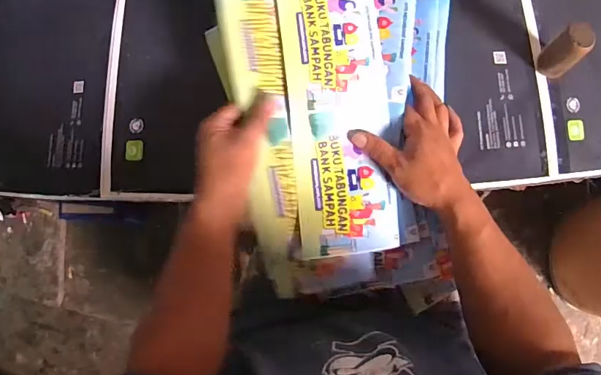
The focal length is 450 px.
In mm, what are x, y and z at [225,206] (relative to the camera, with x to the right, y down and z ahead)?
(-74, 20, 441)

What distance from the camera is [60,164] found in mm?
558

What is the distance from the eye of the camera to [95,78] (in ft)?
1.83

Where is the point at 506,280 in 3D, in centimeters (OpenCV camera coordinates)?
(19.3, 9.4, 38.8)

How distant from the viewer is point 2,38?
0.58m

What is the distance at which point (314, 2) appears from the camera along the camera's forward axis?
0.44 meters

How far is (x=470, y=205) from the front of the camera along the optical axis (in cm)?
41.8

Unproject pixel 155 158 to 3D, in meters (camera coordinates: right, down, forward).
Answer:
(-0.183, -0.033, 0.547)

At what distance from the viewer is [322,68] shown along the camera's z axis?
449mm

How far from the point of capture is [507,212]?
4.049ft

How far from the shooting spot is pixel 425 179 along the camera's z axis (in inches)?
16.93

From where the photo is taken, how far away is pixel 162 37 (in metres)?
0.56
